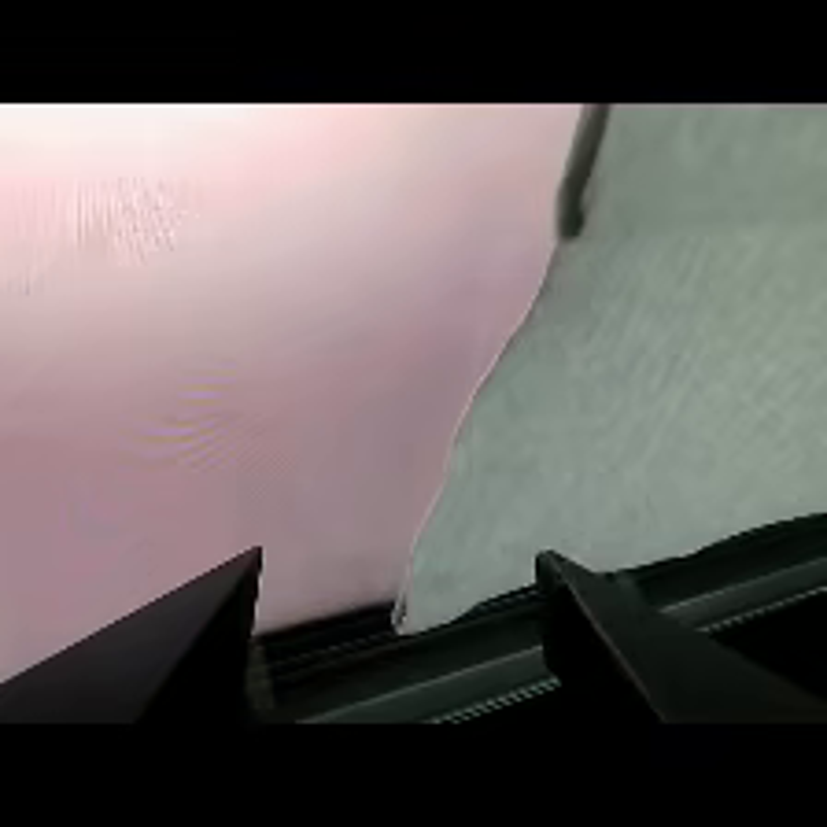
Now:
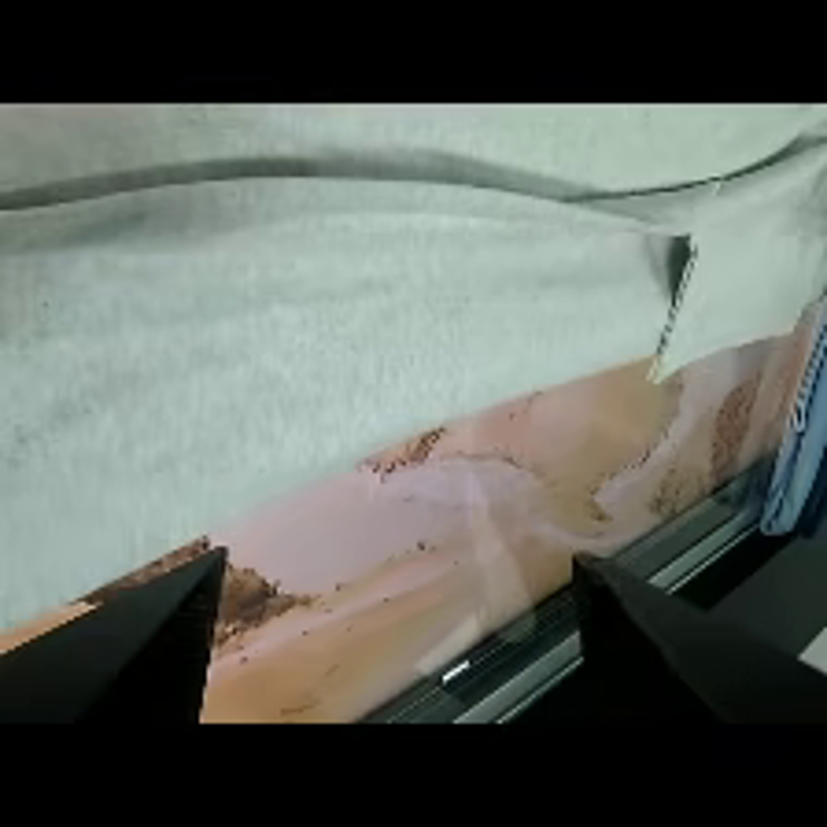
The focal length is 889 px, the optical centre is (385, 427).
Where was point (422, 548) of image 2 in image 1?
out of view
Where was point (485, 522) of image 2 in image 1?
out of view
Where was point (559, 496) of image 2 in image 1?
out of view
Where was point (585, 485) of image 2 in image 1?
out of view
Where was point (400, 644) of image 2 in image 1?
out of view
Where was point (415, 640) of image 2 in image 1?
out of view
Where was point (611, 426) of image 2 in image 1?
out of view
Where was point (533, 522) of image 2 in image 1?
out of view
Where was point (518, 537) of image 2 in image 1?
out of view
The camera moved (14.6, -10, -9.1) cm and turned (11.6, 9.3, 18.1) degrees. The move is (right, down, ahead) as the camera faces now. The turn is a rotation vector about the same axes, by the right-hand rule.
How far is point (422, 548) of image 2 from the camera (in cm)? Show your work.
Match in image 1: out of view, so can't triangulate
Depth ≈ 50.2 cm
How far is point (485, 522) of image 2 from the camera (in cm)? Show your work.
Match in image 1: out of view, so can't triangulate
Depth ≈ 54.2 cm
